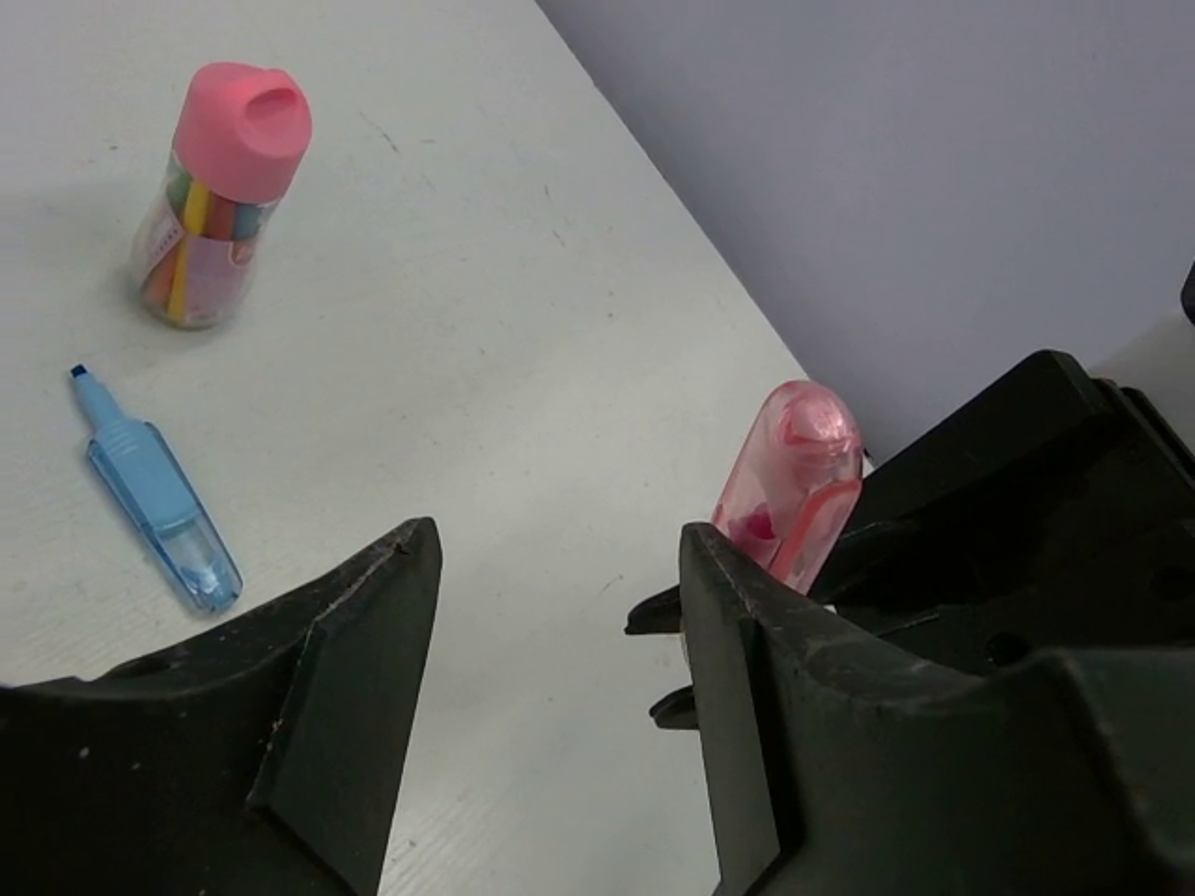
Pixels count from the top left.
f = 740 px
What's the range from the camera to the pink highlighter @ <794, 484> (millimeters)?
109

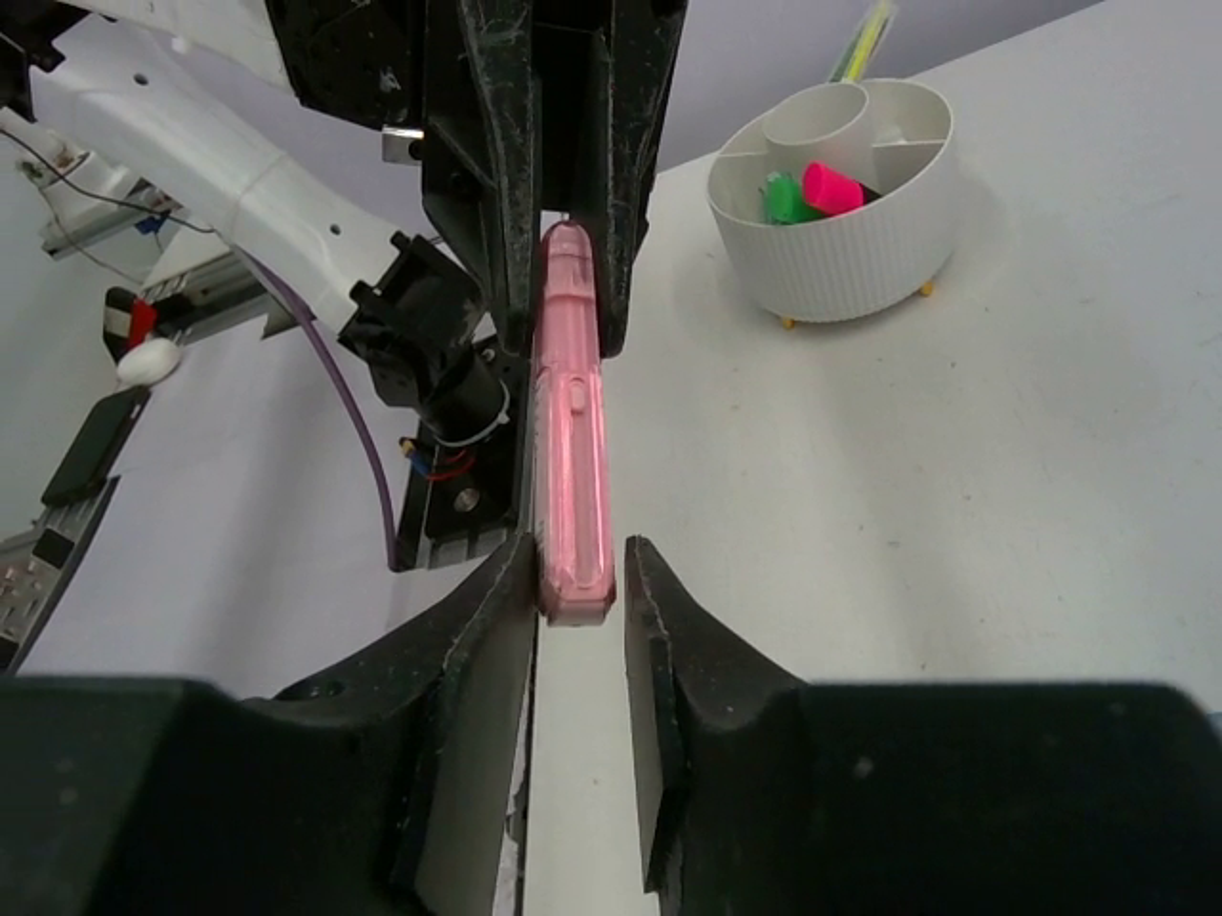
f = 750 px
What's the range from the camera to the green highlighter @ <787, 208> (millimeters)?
417

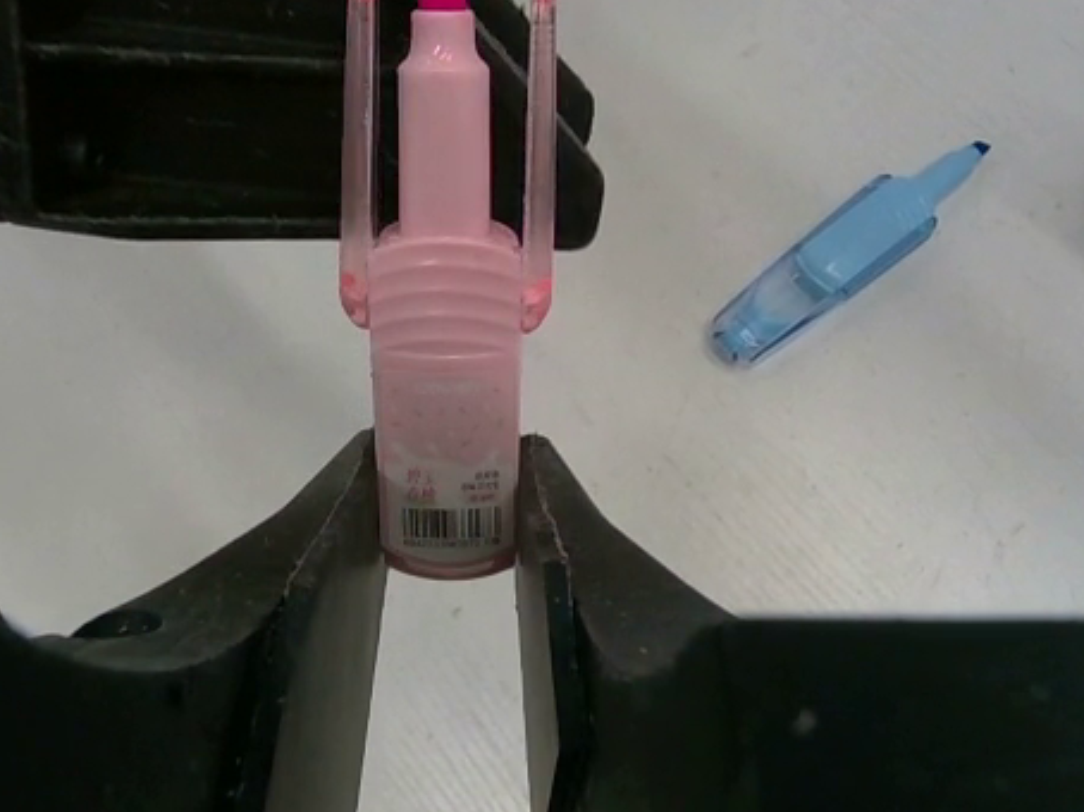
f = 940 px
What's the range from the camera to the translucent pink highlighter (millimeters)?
118

